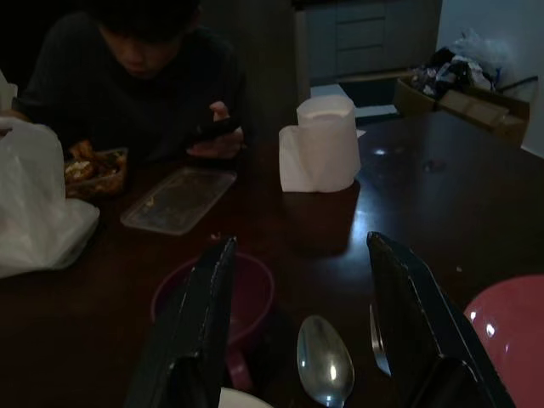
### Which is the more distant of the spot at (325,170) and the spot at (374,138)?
The spot at (374,138).

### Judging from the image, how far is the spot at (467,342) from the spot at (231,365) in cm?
19.4 centimeters.

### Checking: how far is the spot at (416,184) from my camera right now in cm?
48.4 centimeters.

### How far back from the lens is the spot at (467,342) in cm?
6.6 centimeters.

